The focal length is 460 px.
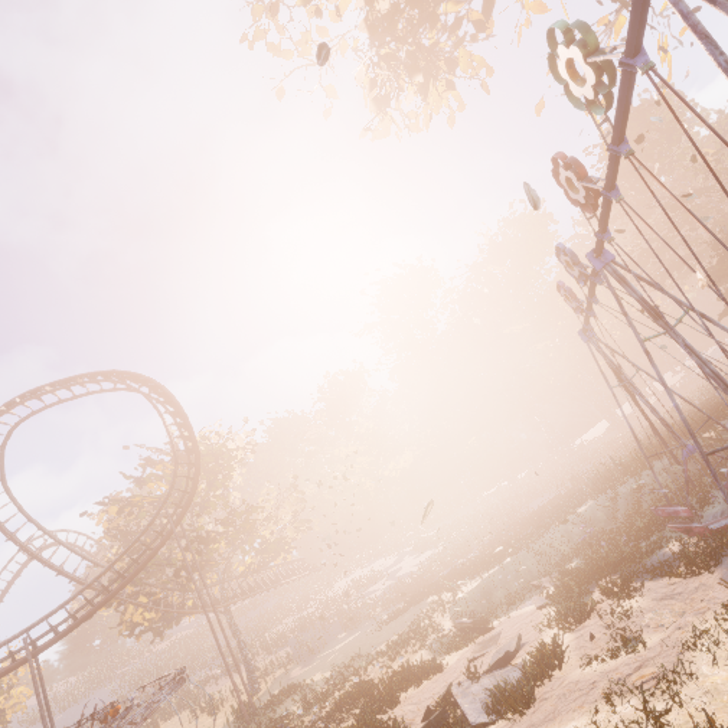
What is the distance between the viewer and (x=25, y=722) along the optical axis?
54943 mm

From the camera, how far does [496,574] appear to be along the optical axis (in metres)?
19.2

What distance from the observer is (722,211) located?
42733mm

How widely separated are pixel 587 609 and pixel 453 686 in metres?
3.71

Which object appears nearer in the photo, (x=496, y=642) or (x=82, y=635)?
(x=496, y=642)

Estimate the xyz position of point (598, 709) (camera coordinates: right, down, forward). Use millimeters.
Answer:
(3600, 5290, 6829)

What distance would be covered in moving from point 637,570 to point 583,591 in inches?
71.1

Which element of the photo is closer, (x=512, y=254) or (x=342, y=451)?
(x=342, y=451)

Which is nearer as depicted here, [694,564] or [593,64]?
[593,64]

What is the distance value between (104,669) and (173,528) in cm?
6038

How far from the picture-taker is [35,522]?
3078 cm

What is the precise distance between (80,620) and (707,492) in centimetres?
2860

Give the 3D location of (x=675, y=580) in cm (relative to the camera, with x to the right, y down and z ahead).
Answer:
(708, 492, 1011)

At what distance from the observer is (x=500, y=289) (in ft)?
232

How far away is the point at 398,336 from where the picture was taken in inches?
3022

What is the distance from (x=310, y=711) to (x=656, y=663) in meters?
16.3

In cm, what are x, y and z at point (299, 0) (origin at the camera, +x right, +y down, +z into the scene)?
(-232, -1326, 1715)

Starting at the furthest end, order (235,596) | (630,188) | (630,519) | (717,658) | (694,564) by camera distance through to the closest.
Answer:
(630,188), (235,596), (630,519), (694,564), (717,658)

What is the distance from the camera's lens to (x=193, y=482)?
27983 millimetres

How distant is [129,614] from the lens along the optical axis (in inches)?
1290

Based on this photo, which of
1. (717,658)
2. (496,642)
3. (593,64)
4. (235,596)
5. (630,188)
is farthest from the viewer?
(630,188)

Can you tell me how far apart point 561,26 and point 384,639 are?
26815mm

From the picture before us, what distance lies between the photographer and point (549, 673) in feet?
30.0
